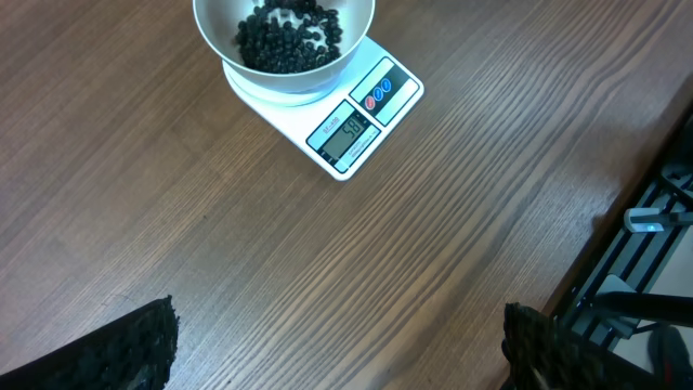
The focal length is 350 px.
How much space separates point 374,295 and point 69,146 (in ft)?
1.23

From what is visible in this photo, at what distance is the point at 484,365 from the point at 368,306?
0.13 m

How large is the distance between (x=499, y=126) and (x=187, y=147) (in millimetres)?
360

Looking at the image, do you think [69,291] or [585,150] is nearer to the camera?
[69,291]

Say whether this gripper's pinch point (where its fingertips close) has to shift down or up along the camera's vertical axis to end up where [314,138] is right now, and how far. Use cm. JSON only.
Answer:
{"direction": "up", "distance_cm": 9.6}

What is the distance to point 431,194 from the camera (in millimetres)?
393

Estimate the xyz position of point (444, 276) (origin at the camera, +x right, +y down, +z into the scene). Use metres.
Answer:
(0.103, 0.086, 0.375)

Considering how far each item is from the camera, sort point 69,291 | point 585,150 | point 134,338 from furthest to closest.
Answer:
point 585,150, point 69,291, point 134,338

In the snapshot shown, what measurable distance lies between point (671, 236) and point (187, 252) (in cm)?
53.3

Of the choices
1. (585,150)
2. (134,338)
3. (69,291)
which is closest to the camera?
(134,338)

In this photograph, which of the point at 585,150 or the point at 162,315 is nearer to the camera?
the point at 162,315

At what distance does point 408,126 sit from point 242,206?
0.21m

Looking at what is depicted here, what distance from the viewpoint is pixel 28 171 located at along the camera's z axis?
381mm

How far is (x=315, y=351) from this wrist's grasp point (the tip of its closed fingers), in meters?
0.29

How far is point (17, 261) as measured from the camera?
1.185ft

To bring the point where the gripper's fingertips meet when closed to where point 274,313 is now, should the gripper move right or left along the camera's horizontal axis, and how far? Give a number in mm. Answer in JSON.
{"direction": "left", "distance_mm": 74}

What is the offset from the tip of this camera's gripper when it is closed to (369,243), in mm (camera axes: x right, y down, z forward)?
(25, 17, 284)

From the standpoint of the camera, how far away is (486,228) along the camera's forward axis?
15.27 inches

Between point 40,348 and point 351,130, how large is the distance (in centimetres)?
38.2

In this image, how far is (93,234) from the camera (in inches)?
14.56

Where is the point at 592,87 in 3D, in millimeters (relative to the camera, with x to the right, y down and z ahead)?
(302, -135, 429)

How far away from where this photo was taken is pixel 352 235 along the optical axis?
380 millimetres

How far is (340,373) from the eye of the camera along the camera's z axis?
1.155 ft

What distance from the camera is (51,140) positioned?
15.32 inches

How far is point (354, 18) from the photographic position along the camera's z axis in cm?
36.5

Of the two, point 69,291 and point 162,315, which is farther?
point 69,291

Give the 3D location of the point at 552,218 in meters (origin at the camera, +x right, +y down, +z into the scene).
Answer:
(0.231, 0.025, 0.393)
